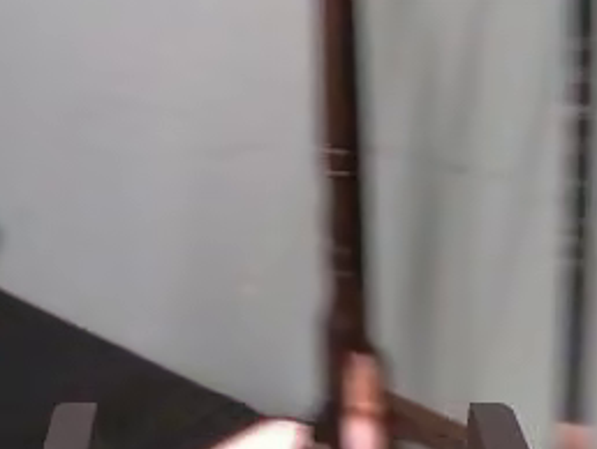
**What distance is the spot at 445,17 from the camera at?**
426 mm

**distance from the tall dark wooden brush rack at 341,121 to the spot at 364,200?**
33 mm

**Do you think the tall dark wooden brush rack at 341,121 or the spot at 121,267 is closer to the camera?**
the tall dark wooden brush rack at 341,121

